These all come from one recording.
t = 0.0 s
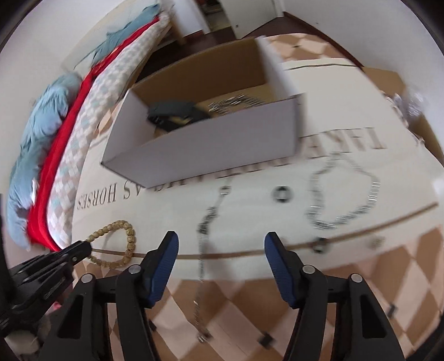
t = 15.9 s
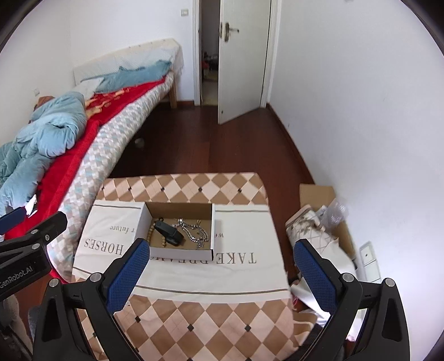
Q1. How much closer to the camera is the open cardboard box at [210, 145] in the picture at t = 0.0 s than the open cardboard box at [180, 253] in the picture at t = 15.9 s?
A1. 218 millimeters

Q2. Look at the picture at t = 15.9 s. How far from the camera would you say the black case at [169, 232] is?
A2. 379 millimeters

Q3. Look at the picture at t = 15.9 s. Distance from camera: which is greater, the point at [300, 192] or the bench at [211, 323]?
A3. the point at [300, 192]

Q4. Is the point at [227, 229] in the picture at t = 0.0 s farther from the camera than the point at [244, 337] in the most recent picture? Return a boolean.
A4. false

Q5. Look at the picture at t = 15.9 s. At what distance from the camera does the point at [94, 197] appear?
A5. 555 millimeters

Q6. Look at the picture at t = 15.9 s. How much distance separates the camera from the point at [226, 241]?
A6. 419 millimeters

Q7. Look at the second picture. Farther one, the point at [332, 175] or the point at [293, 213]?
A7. the point at [293, 213]

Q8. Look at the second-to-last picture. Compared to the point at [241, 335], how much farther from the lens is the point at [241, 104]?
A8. 93 millimeters

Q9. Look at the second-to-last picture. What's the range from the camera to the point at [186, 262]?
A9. 150 millimeters

